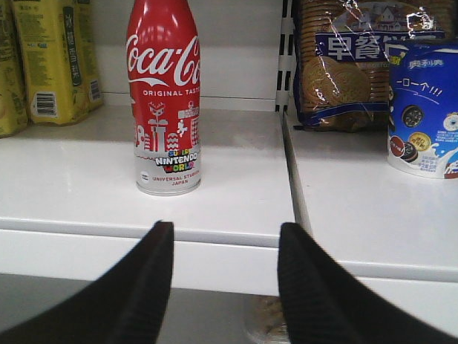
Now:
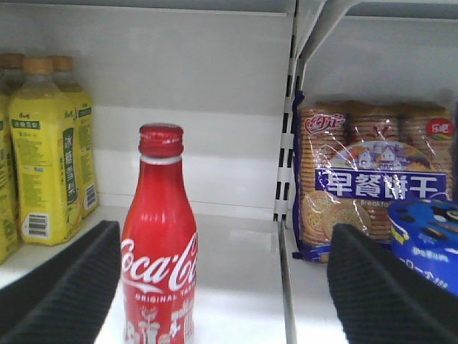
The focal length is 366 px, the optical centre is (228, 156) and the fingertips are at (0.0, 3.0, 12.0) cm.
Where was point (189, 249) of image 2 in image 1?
[192, 47]
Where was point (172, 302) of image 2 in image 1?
[178, 98]
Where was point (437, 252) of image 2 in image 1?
[433, 58]
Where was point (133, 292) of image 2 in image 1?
[141, 89]
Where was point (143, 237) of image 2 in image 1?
[147, 29]
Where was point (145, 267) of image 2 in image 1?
[150, 58]
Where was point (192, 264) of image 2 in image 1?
[195, 65]
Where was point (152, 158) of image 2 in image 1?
out of view
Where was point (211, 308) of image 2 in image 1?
[216, 155]
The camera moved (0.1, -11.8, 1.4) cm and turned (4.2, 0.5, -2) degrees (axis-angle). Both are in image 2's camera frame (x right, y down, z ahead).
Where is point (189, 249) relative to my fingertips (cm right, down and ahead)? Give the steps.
Match in image 1: (192, 47)
Lens distortion: small
With the camera's turn undone = (192, 47) rotated by (-4.2, -0.5, 2) degrees = (193, 74)
Shift in y = 74 − 249 = -175 px
Pixels from centre = 74 − 156 = -82 px
Depth = (focal length × move down − pixels from centre × move ahead) / shift = (366 × (-11.8) − (-82) × 1.4) / (-175) = (-4318.8 − (-114.8)) / (-175) = -4204 / (-175) = 24.0 cm
Right of the camera = (x − centre x) × depth / focal length = (189 − 228) × 24.0 / 366 = -2.6 cm
Down from the camera = (y − centre y) × depth / focal length = (249 − 156) × 24.0 / 366 = 6.1 cm
From the fingertips = (right, down, depth) − fingertips = (-2.6, 6.1, 24.0) − (0.0, 3.0, 12.0) = (-2.6, 3.1, 12.0) cm
Between the fingers? no
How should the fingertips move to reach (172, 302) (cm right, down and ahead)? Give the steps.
Match in image 1: (178, 98)
Lens distortion: small
With the camera's turn undone = (178, 98) rotated by (-4.2, -0.5, 2) degrees = (177, 123)
Shift in y = 123 − 302 = -179 px
Pixels from centre = 123 − 156 = -33 px
Depth = (focal length × move down − pixels from centre × move ahead) / shift = (366 × (-11.8) − (-33) × 1.4) / (-179) = (-4318.8 − (-46.2)) / (-179) = -4272.6 / (-179) = 23.9 cm
Right of the camera = (x − centre x) × depth / focal length = (172 − 228) × 23.9 / 366 = -3.7 cm
Down from the camera = (y − centre y) × depth / focal length = (302 − 156) × 23.9 / 366 = 9.5 cm
From the fingertips = (right, down, depth) − fingertips = (-3.7, 9.5, 23.9) − (0.0, 3.0, 12.0) = (-3.7, 6.5, 11.9) cm
Between the fingers? no
